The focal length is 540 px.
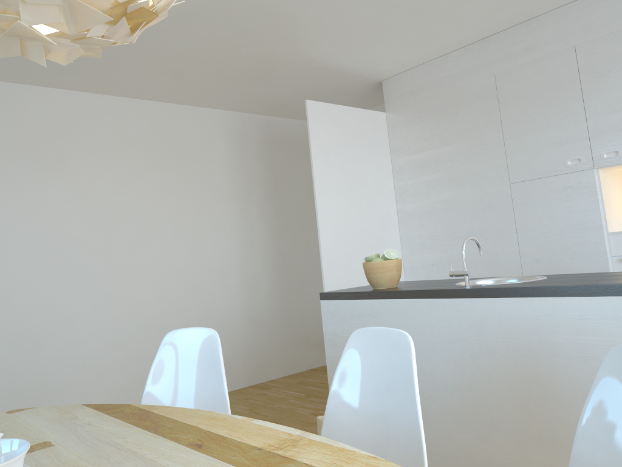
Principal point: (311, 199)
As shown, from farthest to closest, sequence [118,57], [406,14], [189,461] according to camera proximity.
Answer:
[118,57] → [406,14] → [189,461]

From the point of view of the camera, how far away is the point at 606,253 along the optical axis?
351 cm

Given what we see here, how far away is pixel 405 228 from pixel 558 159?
145 centimetres

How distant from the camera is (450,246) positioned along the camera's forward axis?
4.40 m

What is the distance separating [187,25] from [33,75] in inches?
55.8

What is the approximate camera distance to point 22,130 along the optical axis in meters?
4.14

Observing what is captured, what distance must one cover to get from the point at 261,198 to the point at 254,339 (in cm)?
141

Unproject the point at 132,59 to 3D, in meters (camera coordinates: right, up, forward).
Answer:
(-1.30, 1.02, 3.92)

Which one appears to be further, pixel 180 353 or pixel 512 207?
pixel 512 207

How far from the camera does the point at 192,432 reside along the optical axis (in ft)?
4.48

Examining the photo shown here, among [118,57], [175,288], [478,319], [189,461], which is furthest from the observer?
[175,288]

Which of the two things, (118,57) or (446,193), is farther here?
(446,193)

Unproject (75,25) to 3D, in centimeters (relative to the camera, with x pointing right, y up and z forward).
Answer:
(-45, 33, 102)

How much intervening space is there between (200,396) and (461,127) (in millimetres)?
3058

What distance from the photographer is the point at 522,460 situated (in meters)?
2.06

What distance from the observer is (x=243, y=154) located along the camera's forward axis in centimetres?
548

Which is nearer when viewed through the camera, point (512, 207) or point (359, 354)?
point (359, 354)

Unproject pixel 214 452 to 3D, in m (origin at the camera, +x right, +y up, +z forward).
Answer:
(-0.22, -0.56, 1.20)

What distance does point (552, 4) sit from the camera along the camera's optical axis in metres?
3.69

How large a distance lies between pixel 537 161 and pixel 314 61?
73.1 inches

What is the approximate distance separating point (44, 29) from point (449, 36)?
11.6 feet

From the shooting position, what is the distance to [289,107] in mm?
5524

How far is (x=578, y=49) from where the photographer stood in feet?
12.0
